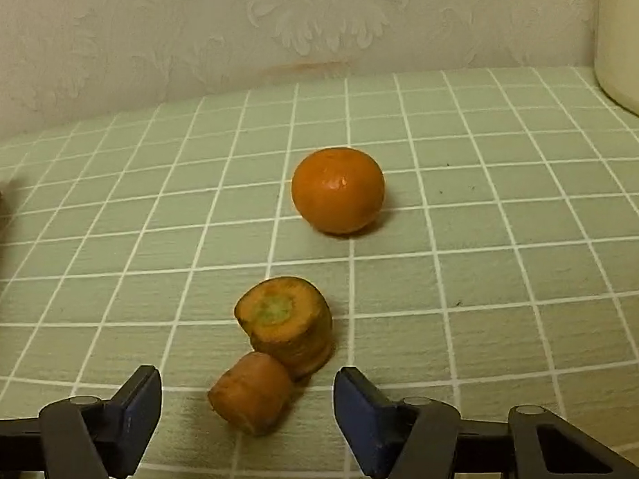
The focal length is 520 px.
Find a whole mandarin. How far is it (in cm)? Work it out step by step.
Pixel: (338, 190)
Edge pixels: (291, 192), (385, 192)
Apparent size = 385 − 291 = 94 px
True size ≈ 4.3 cm
Depth = focal length × true size ÷ apparent size = 520 × 4.3 ÷ 94 = 23.8 cm
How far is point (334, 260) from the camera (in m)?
0.233
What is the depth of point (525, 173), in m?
0.250
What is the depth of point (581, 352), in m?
0.162
